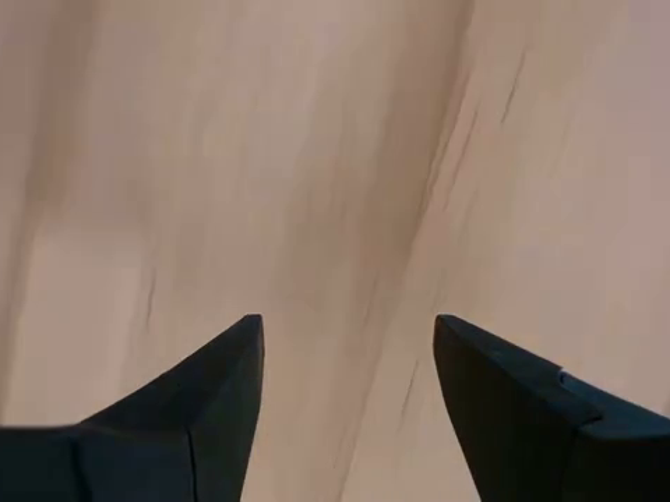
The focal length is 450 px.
Which object has the greater depth, the surface at (327,307) or the surface at (512,445)?
The surface at (327,307) is the farther one.
Is it more than 2.7 in from the camera to the surface at (529,154)? (yes/no)
yes
Range to the surface at (161,144)?
6.0 in from the camera.
Find the depth of the surface at (402,166).
Its depth is about 6.3 in.
Give me the depth of the surface at (28,237).
6.0 in.
How far away from the viewer does the surface at (25,148) sit?
It's 5.9 in away.
Based on this photo, what's the distance between the surface at (161,144) and the surface at (28,237)?
Around 2.3 in.
